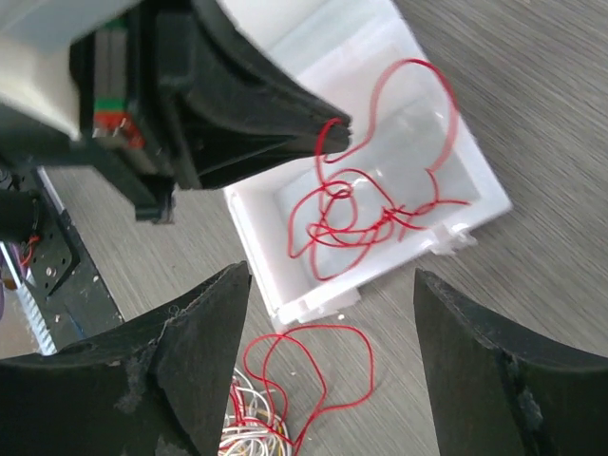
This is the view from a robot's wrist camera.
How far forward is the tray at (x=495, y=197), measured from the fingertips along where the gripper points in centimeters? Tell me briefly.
I'd say 5.4 cm.
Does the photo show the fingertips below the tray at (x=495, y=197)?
Yes.
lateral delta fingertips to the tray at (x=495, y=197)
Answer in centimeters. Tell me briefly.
Probably 7.8 cm right.
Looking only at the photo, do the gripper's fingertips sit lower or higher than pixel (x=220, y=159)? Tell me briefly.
The gripper's fingertips are lower in the photo.
